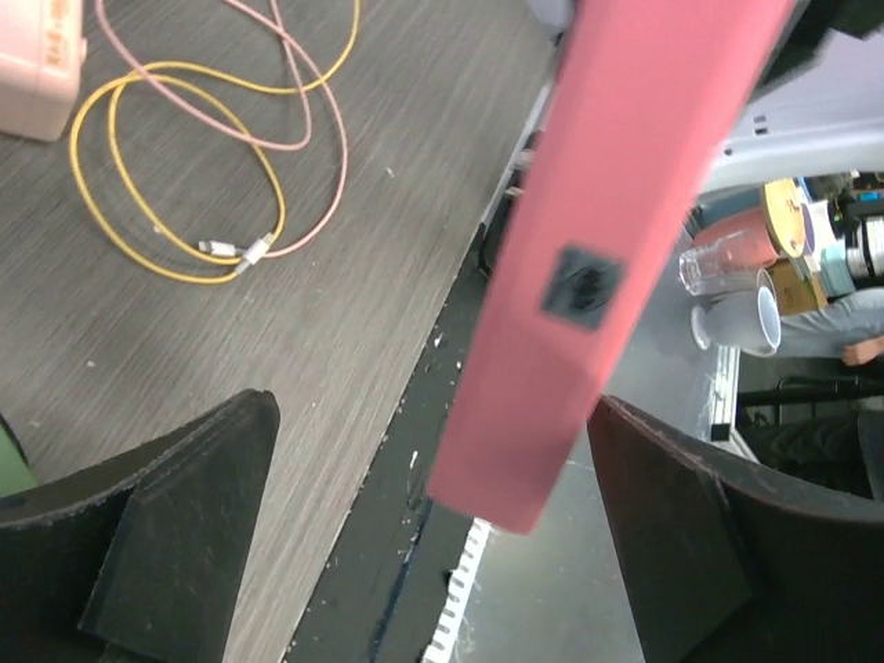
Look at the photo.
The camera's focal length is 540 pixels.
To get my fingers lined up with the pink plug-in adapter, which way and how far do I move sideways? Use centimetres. From here, 15.9cm left.
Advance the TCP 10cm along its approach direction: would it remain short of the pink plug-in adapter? yes
